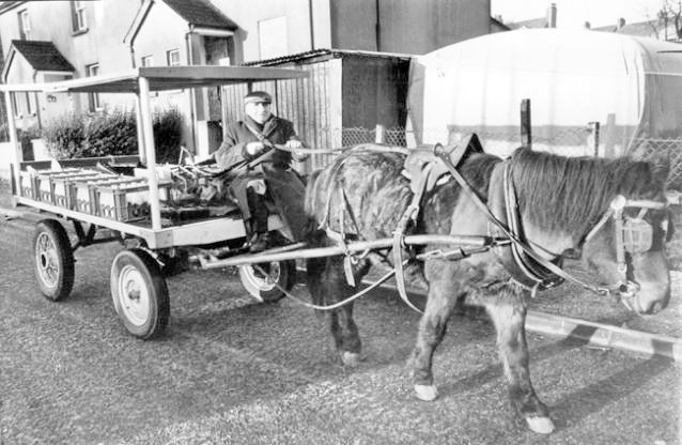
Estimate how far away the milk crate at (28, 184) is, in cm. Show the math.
Endpoints: (29, 172), (29, 197)
Real size ~ 28.8 cm
Size in the image = 197 - 172 = 25 px
Focal length ~ 580 px
Depth = focal length * real size / size in the image = 580 * 28.8 / 25 = 668.2 cm
